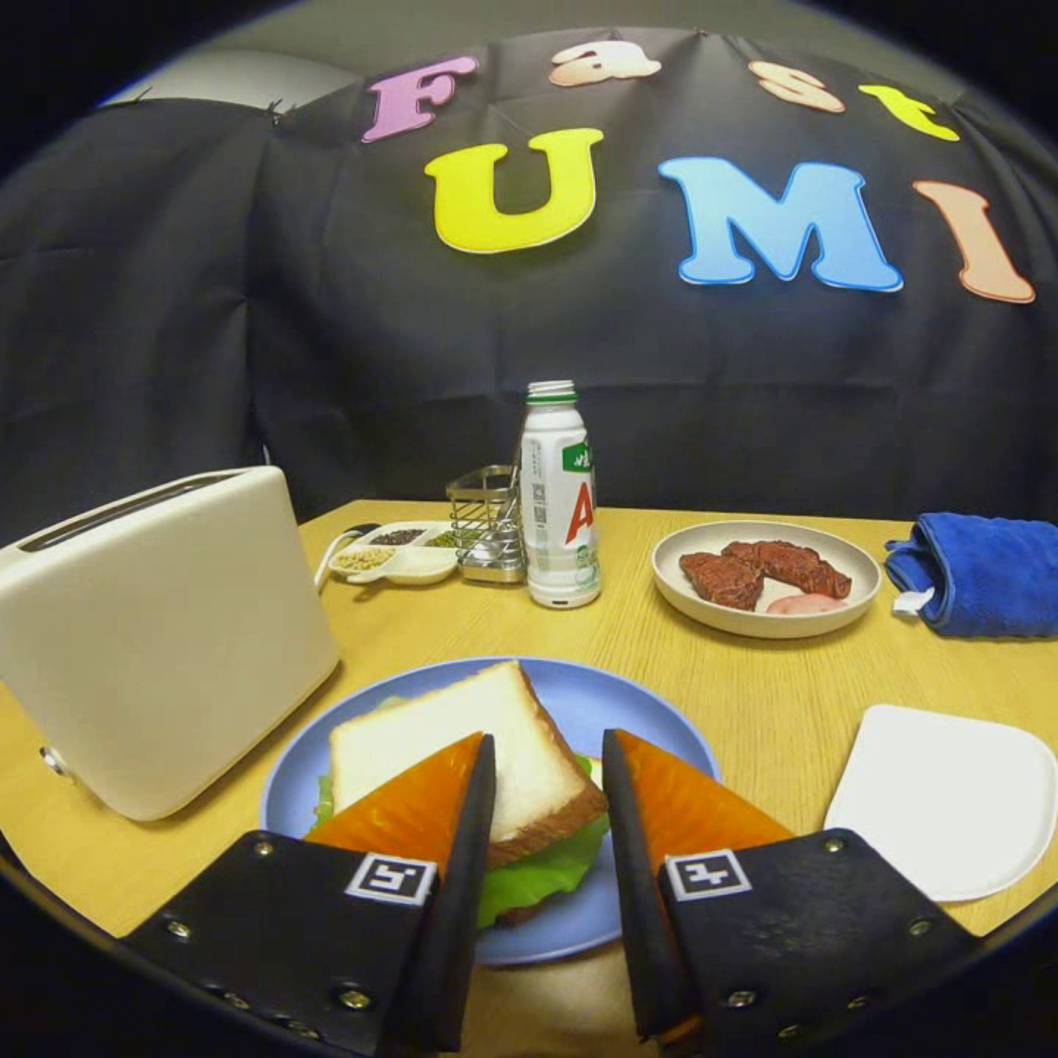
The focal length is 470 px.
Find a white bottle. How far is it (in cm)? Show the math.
Pixel: (559, 500)
Endpoints: (518, 498), (593, 493)
Apparent size = √((593 - 518)² + (498 - 493)²) = 75 px
Physical size ≈ 6.1 cm
Distance from the camera = focal length · physical size / apparent size = 470 · 6.1 / 75 = 38.2 cm
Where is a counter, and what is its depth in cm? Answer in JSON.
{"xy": [776, 691], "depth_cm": 27.6}
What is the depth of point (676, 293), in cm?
60.1
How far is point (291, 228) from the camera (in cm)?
64.6
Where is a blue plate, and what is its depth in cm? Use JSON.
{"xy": [629, 706], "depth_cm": 24.4}
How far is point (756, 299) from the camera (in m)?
0.571
